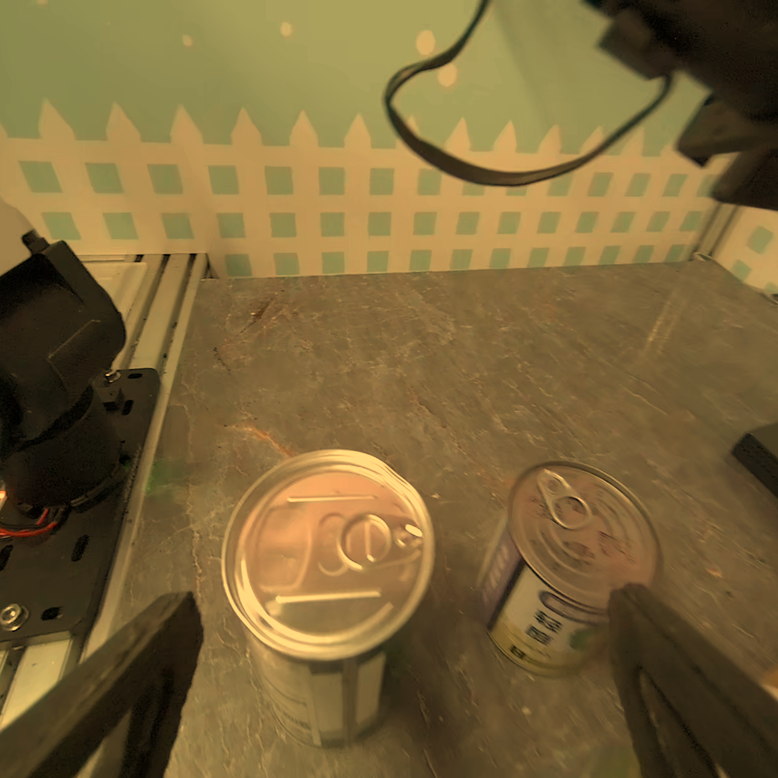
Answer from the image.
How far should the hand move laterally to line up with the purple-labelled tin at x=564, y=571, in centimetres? 7.4 to the right
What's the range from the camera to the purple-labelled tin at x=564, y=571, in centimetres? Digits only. 20.0
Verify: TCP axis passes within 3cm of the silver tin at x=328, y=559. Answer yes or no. no
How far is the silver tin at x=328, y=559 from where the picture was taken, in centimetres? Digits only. 15.8
